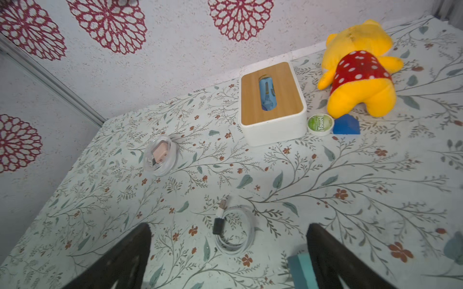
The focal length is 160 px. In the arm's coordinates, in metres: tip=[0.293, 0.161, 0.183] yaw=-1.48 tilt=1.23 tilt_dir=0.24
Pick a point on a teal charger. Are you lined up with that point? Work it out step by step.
Teal charger: at (300, 270)
Spot straight below the gripper: (280, 270)
Offset right in the image ≈ 0.026 m
Offset up in the image ≈ -0.003 m
Image right, in the arm's axes = (cos(yaw), sin(yaw)) = (cos(-1.48), sin(-1.48)) = (0.091, -0.996)
Image up, in the arm's axes = (-sin(yaw), cos(yaw)) = (0.996, 0.091)
Move = offset right × image right + offset up × image up = 0.026 × (0.091, -0.996) + (-0.003) × (0.996, 0.091) = (-0.001, -0.026) m
New position = tip + move = (0.293, 0.161) + (-0.001, -0.026) = (0.292, 0.135) m
Distance to move = √((-0.001)² + (-0.026)²) = 0.026 m
Lined up (within 0.02 m)? 0.026 ≥ 0.02, so no
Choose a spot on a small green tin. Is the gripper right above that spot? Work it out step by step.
Small green tin: at (320, 124)
Spot straight below the gripper: (280, 270)
Offset right in the image ≈ 0.117 m
Offset up in the image ≈ 0.203 m
Image right, in the arm's axes = (cos(yaw), sin(yaw)) = (cos(-1.48), sin(-1.48)) = (0.091, -0.996)
Image up, in the arm's axes = (-sin(yaw), cos(yaw)) = (0.996, 0.091)
Move = offset right × image right + offset up × image up = 0.117 × (0.091, -0.996) + 0.203 × (0.996, 0.091) = (0.213, -0.098) m
New position = tip + move = (0.293, 0.161) + (0.213, -0.098) = (0.506, 0.063) m
Distance to move = √(0.213² + (-0.098)²) = 0.234 m
Lined up (within 0.02 m)? 0.234 ≥ 0.02, so no
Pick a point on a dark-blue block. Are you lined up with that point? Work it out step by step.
Dark-blue block: at (345, 125)
Spot straight below the gripper: (280, 270)
Offset right in the image ≈ 0.153 m
Offset up in the image ≈ 0.187 m
Image right, in the arm's axes = (cos(yaw), sin(yaw)) = (cos(-1.48), sin(-1.48)) = (0.091, -0.996)
Image up, in the arm's axes = (-sin(yaw), cos(yaw)) = (0.996, 0.091)
Move = offset right × image right + offset up × image up = 0.153 × (0.091, -0.996) + 0.187 × (0.996, 0.091) = (0.200, -0.135) m
New position = tip + move = (0.293, 0.161) + (0.200, -0.135) = (0.493, 0.026) m
Distance to move = √(0.200² + (-0.135)²) = 0.241 m
Lined up (within 0.02 m)? 0.241 ≥ 0.02, so no
